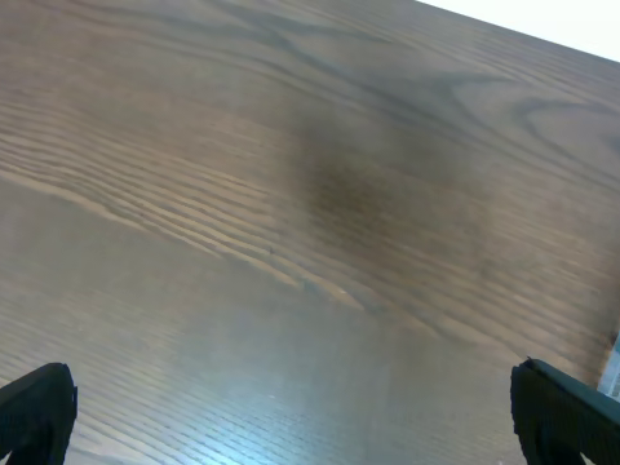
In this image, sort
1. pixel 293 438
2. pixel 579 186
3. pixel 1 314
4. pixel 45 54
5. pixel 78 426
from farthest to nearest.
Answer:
pixel 45 54, pixel 579 186, pixel 1 314, pixel 293 438, pixel 78 426

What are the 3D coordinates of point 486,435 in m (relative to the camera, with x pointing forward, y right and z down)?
(0.355, 0.151, 0.174)

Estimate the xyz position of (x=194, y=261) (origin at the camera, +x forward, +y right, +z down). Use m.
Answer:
(0.395, -0.109, 0.027)

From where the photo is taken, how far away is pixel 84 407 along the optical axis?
0.09 metres

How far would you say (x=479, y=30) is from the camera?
18.42 inches

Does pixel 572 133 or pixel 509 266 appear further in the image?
pixel 572 133

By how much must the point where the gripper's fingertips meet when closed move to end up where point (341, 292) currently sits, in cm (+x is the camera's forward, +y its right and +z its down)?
(29.3, 3.0, 2.1)

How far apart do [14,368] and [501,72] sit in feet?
1.84

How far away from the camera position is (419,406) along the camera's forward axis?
1.185 ft

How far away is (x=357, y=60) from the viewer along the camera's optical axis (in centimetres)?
45.7

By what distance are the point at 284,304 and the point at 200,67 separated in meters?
0.27

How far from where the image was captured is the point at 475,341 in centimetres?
37.6

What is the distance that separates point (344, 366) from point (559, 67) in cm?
39.5

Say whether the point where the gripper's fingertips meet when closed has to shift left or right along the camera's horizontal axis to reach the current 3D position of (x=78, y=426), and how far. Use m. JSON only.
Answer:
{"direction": "left", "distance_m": 0.048}

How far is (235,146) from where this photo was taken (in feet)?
1.40

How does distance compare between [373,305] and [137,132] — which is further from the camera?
[137,132]

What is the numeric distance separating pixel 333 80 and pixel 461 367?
0.31 m

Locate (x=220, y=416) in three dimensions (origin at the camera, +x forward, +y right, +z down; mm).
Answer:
(358, -77, 158)

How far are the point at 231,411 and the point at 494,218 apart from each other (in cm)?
30.2

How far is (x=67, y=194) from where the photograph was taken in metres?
0.41

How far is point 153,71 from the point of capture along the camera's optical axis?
17.77 inches

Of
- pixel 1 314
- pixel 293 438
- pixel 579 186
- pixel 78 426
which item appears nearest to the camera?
pixel 78 426

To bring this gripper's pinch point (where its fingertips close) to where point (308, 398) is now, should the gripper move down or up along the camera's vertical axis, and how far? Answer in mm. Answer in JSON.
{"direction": "down", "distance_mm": 110}

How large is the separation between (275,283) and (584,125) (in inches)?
14.20

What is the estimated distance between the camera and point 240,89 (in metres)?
0.45

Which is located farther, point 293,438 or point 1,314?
point 1,314

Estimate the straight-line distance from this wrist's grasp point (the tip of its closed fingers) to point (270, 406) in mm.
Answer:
292
